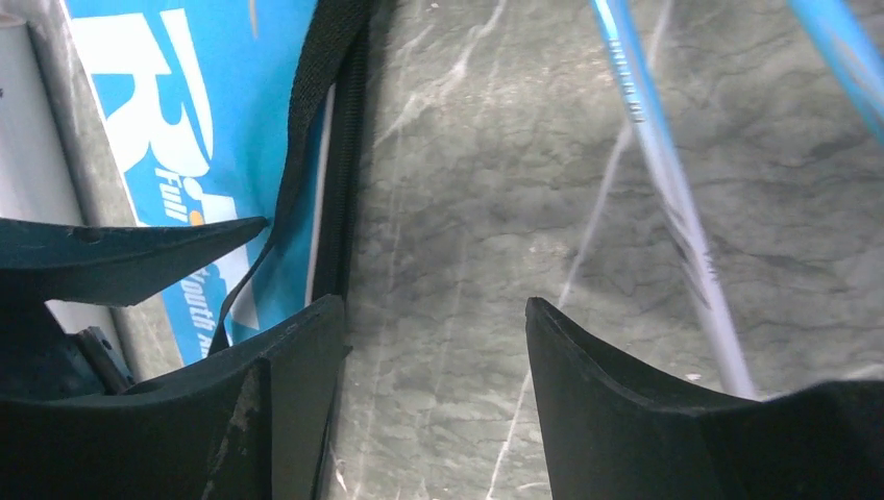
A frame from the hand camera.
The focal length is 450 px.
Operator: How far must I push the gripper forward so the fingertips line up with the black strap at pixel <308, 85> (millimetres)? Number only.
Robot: 73
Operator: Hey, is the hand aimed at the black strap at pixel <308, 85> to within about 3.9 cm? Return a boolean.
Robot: false
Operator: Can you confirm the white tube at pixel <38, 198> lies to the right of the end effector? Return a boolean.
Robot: false
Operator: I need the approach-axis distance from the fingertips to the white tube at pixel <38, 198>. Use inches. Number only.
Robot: 6.3
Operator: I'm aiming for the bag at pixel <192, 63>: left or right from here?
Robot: left
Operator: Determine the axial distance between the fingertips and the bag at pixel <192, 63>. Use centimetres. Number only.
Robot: 11.9
